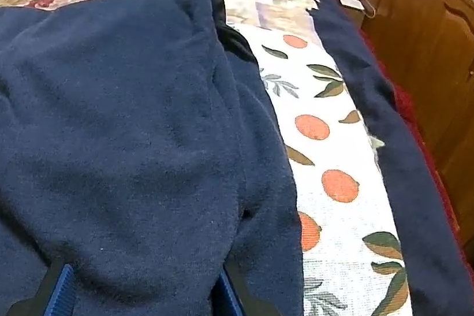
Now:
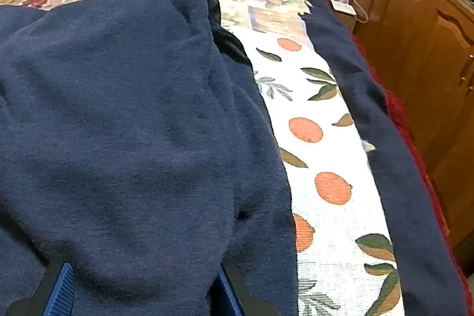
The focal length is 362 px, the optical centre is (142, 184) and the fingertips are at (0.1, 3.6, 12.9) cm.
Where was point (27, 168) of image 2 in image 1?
[28, 170]
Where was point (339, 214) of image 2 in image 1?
[346, 211]
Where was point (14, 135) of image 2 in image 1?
[16, 137]
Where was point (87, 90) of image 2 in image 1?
[88, 91]
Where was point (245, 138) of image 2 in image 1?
[249, 136]
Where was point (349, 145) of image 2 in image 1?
[356, 142]
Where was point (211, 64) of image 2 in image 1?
[214, 62]
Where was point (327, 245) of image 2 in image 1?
[334, 244]
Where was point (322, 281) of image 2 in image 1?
[328, 280]
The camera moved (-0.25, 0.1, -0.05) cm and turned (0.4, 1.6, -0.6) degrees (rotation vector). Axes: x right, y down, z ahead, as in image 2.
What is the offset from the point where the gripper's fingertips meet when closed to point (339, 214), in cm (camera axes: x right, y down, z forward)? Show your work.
Match in image 1: (346, 211)
Lens distortion: too large to triangulate
Estimated depth ≈ 17.6 cm
Right of the camera ≈ 10.7 cm
Down from the camera ≈ 1.6 cm
Offset = (right, down, depth) − fingertips = (10.7, 1.6, 17.6) − (0.1, 3.6, 12.9) = (10.6, -2.0, 4.7) cm
Between the fingers? no
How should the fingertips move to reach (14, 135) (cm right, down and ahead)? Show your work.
Match in image 1: (16, 137)
Lens distortion: small
Without the rotation = (16, 137) rotated by (-0.4, -1.6, 0.6) degrees = (5, 138)
Disparity in x = 5 − 14 = -9 px, too small to triangulate
Estimated depth ≈ 15.6 cm
Right of the camera ≈ -5.8 cm
Down from the camera ≈ -2.2 cm
Offset = (right, down, depth) − fingertips = (-5.8, -2.2, 15.6) − (0.1, 3.6, 12.9) = (-5.9, -5.8, 2.7) cm
Between the fingers? no
